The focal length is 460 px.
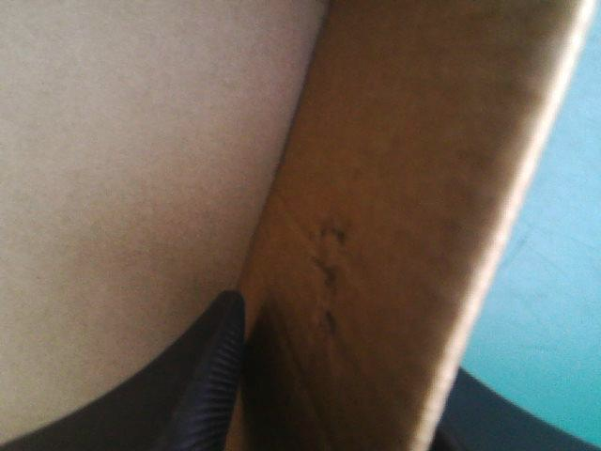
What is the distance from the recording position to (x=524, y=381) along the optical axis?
18.2 cm

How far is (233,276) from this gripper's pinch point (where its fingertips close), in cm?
3.8

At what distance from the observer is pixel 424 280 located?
63 mm

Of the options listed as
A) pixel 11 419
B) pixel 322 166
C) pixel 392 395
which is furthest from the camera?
pixel 11 419

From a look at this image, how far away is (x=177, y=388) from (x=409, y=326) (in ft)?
0.127

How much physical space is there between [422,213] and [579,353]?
160 mm

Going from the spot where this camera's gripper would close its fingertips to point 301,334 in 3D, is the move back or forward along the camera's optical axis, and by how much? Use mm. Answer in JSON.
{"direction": "back", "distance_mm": 27}

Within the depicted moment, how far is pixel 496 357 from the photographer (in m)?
0.177

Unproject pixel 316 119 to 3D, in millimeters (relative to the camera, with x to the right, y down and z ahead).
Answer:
(4, -21, 117)

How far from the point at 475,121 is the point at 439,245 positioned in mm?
17

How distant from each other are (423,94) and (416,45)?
0.034ft

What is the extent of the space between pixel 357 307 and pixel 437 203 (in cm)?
2.4

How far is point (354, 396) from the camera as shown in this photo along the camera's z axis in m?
0.073

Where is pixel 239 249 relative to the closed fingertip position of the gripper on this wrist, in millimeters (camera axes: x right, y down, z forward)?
(-21, -17, 28)

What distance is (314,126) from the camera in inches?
4.66

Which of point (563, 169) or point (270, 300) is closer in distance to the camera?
point (270, 300)

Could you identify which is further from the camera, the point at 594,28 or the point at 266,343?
the point at 594,28

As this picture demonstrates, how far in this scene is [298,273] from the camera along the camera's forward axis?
10.4 cm

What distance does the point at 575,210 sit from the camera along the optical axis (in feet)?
0.554

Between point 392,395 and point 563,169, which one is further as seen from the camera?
point 563,169

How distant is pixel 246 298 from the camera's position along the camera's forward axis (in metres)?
0.137

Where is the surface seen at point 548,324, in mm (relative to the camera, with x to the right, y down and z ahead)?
(95, 46, 178)

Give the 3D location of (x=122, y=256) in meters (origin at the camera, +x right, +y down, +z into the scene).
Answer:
(-0.055, 0.017, 0.144)

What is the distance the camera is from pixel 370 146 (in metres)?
0.085

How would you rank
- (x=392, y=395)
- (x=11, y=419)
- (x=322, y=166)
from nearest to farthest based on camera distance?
(x=392, y=395) → (x=322, y=166) → (x=11, y=419)

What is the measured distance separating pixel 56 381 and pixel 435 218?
0.141 meters

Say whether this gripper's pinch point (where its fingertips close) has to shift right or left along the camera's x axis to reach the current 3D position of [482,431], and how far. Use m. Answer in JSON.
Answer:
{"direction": "right", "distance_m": 0.024}
